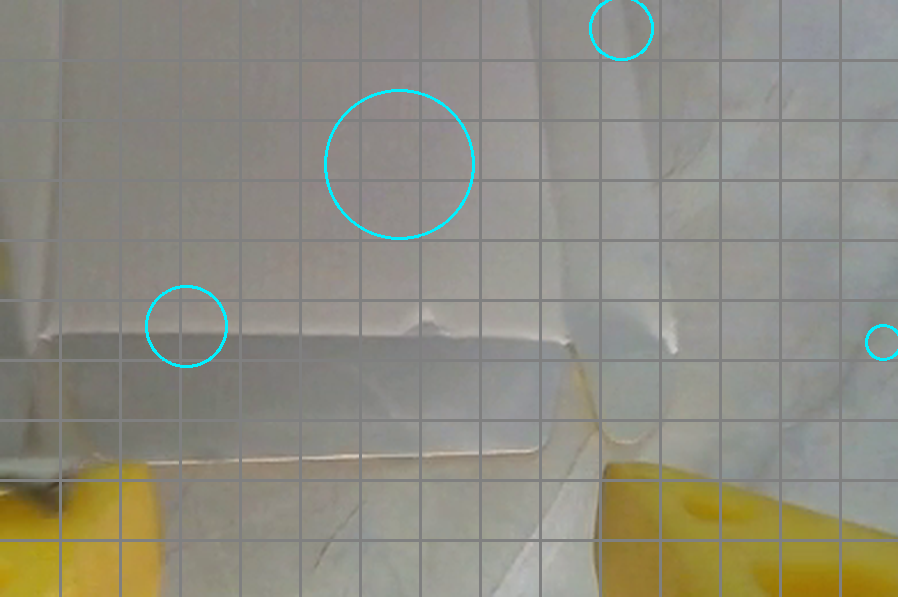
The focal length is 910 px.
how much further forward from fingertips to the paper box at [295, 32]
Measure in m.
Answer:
0.168
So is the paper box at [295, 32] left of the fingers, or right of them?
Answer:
left
